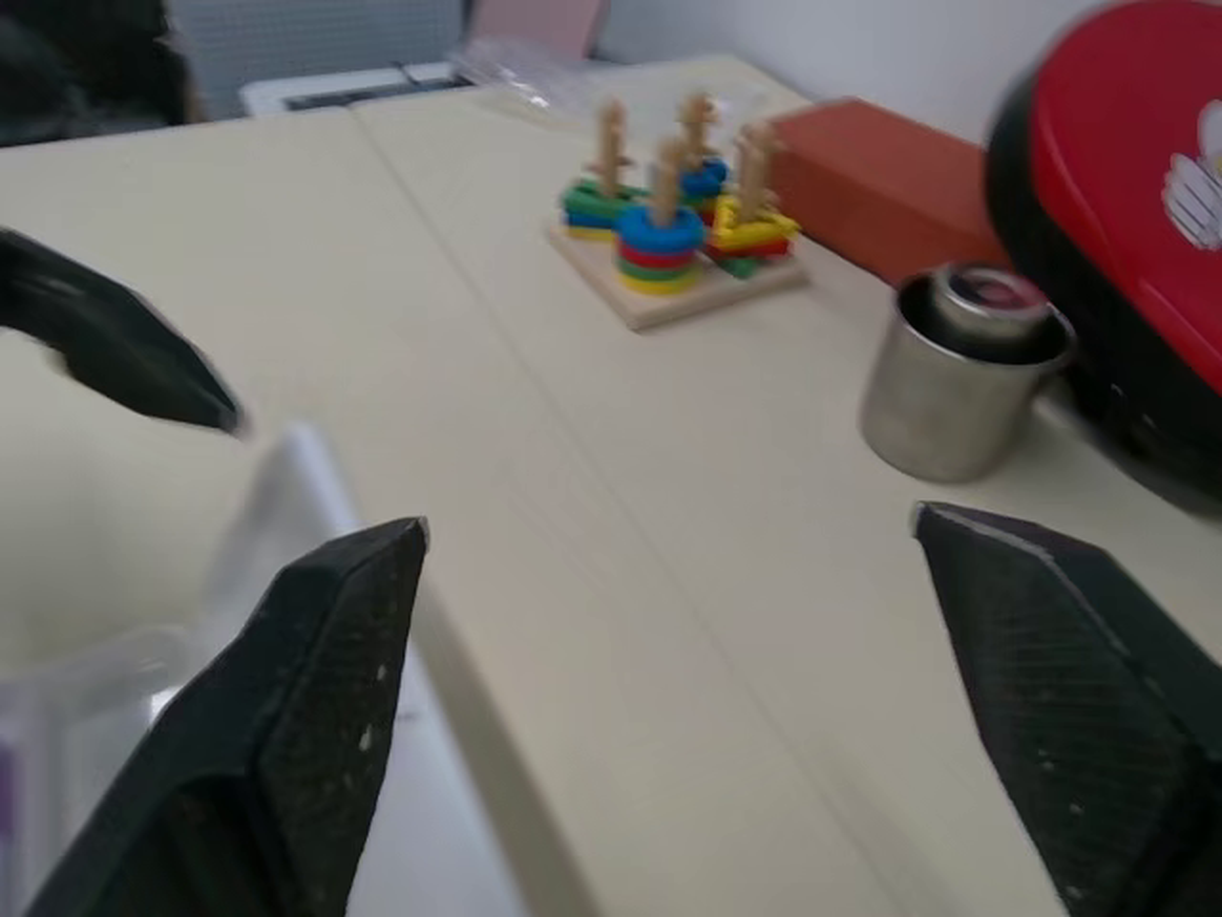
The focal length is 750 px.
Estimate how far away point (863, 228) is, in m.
0.484
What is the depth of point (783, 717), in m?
0.269
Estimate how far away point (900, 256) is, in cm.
47.2
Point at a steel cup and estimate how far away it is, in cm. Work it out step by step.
Position in the image: (955, 375)
Opposite edges: (887, 460), (1019, 275)
Size in the image = sqrt((1019 - 887)**2 + (460 - 275)**2) = 227 px
Real size ~ 10.2 cm
Distance = focal length * real size / size in the image = 750 * 10.2 / 227 = 33.7 cm
